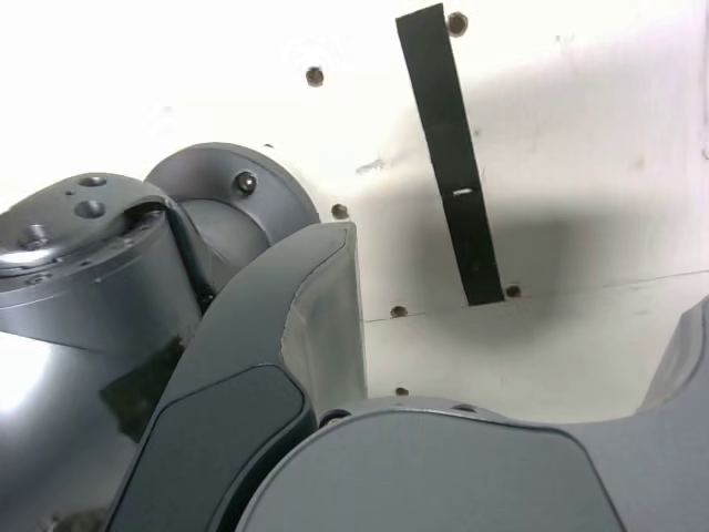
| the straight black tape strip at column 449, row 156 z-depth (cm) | 20.3 |
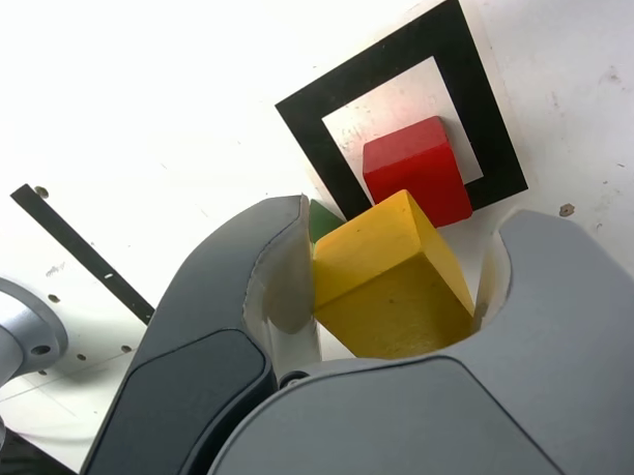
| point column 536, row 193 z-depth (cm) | 22.3 |
